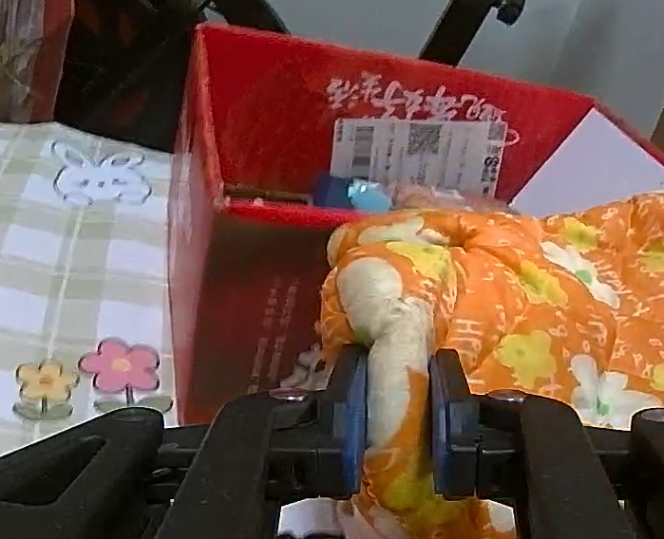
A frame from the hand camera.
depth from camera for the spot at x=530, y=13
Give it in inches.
approx. 52.0 in

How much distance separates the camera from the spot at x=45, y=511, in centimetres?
approx. 7.1 cm

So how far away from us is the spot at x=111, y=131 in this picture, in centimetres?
approx. 118.8 cm

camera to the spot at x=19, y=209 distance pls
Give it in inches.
approx. 17.0 in

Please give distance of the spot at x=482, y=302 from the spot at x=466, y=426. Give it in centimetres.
approx. 7.4 cm

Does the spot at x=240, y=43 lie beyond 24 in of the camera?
no

